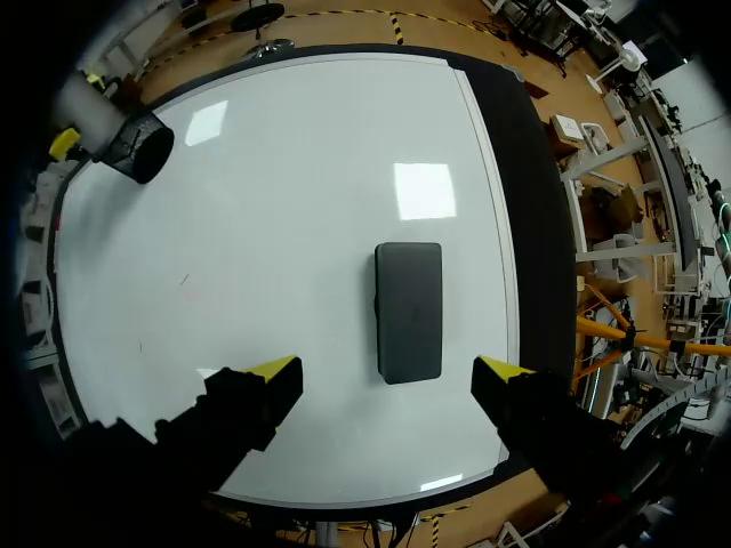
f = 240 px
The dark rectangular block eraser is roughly 5 centimetres across.
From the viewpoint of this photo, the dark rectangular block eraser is 18 centimetres away.
